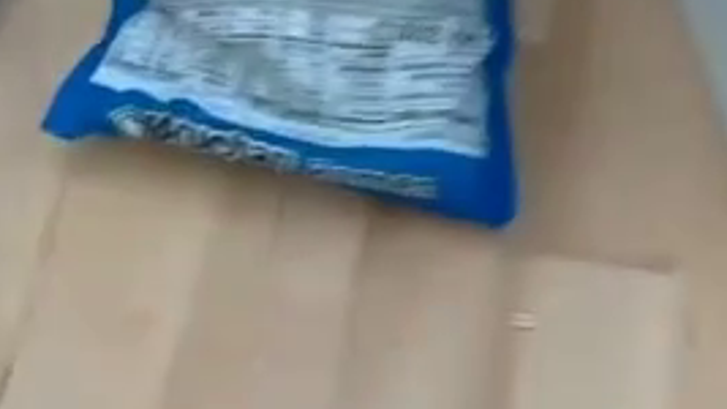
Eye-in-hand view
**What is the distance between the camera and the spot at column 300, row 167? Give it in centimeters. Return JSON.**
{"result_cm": 25.7}

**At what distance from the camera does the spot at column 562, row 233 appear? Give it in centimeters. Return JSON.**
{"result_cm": 25.9}

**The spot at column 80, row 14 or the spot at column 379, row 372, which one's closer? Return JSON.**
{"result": "spot at column 379, row 372"}

